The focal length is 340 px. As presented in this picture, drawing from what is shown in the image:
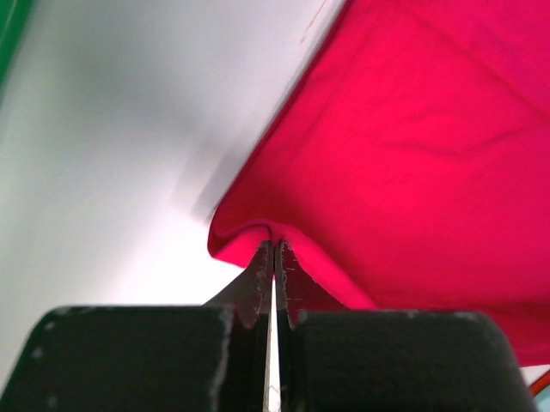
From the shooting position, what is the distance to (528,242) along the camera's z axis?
0.876ft

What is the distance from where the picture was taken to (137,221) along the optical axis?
17.8 centimetres

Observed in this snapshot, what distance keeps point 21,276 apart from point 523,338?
1.322 ft

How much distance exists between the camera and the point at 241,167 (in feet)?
0.590

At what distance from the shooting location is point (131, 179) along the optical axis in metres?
0.165

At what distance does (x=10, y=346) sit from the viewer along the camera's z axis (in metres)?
0.194

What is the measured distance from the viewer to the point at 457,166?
8.51 inches

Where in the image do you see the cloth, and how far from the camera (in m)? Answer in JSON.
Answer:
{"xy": [405, 146], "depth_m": 0.199}

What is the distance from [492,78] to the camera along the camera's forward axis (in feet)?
0.630

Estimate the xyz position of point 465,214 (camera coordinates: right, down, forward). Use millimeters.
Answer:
(132, 6, 237)

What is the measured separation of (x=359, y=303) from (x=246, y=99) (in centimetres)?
16.9

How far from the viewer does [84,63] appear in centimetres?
13.2

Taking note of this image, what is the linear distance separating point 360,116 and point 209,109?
0.081m

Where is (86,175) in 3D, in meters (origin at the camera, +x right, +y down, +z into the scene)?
(-0.091, -0.014, 0.156)

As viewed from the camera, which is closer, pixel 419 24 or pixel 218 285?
pixel 419 24

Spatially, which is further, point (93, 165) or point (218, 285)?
point (218, 285)

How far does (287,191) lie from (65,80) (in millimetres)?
116
